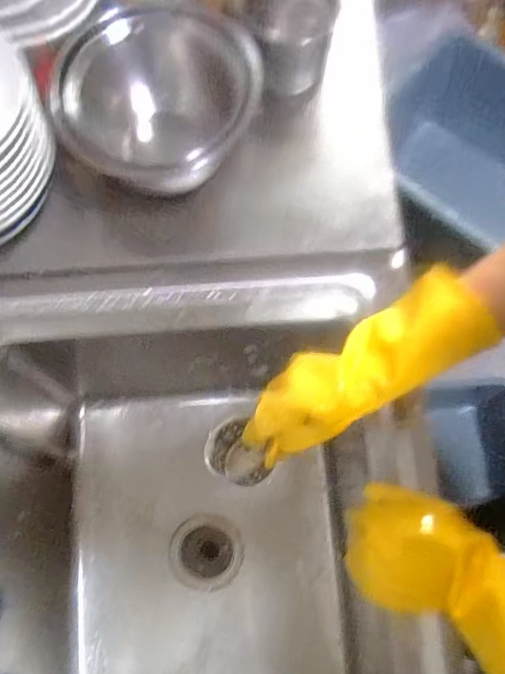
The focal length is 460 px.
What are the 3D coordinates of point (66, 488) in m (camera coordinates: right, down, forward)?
(-0.270, 0.223, 0.623)

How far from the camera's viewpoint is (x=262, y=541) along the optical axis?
63.7 cm

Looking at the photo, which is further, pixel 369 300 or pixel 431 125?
pixel 431 125

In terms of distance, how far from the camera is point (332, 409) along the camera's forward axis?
410 mm

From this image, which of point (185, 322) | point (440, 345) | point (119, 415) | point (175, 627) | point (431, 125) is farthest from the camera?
point (431, 125)

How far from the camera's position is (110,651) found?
22.09 inches

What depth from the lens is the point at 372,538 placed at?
15.98 inches

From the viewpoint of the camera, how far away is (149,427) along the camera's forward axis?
27.26 inches

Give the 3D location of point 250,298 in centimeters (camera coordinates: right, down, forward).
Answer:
(-0.3, -3.3, 53.4)

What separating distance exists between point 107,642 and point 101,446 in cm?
28.3

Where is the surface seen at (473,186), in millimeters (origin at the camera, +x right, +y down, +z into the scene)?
(425, -266, 992)

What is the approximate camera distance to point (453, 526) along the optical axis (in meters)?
0.389

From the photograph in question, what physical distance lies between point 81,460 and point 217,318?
1.067 ft

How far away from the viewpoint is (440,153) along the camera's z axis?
38.64 inches

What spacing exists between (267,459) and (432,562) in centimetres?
17.4

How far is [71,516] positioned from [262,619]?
0.317m

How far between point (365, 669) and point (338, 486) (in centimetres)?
24.8

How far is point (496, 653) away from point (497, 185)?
2.892 ft

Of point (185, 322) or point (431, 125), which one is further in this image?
point (431, 125)

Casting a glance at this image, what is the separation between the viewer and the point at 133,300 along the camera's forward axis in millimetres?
528

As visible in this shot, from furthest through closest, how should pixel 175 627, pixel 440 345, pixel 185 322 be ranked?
pixel 175 627 → pixel 185 322 → pixel 440 345

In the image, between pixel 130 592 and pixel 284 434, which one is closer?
pixel 284 434

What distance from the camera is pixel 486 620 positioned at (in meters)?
0.334
